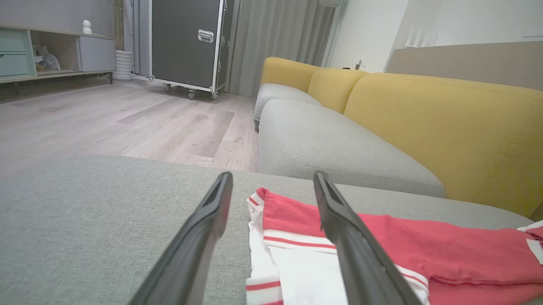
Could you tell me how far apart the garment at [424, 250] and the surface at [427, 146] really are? 0.728 meters.
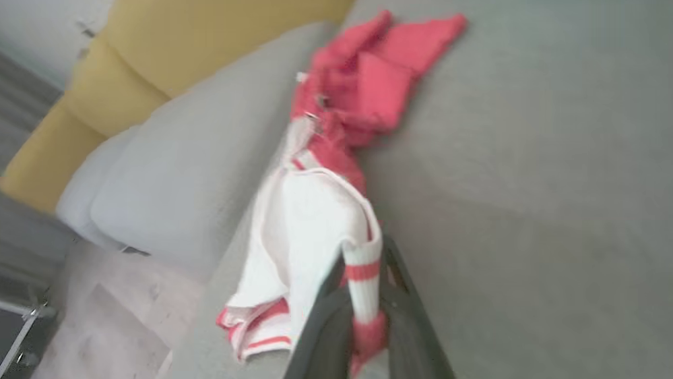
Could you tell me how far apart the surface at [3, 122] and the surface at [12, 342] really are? 1.786 meters.
